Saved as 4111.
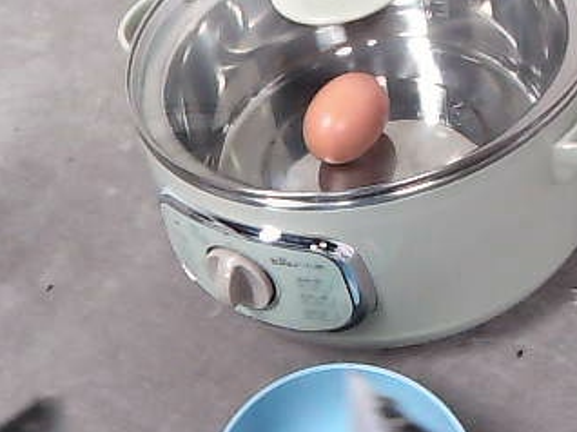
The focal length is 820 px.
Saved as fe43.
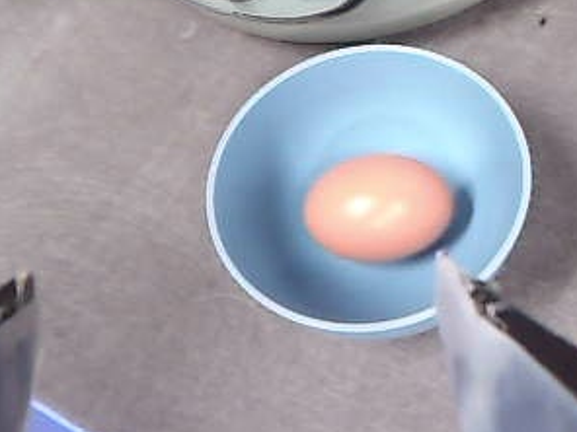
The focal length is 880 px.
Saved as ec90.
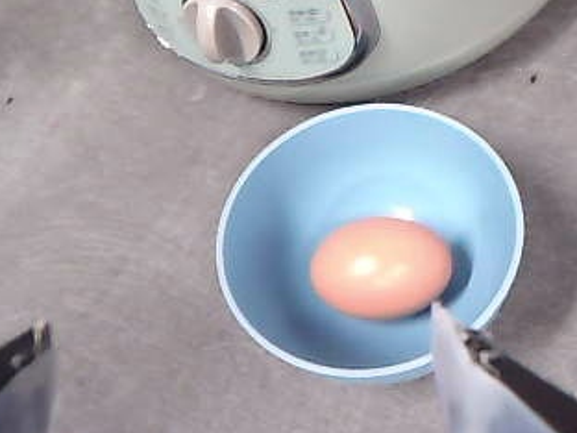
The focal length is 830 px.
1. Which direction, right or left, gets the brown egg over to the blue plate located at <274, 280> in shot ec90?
left
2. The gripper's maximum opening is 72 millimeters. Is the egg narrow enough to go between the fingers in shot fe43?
yes
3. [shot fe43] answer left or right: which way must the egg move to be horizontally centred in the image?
left
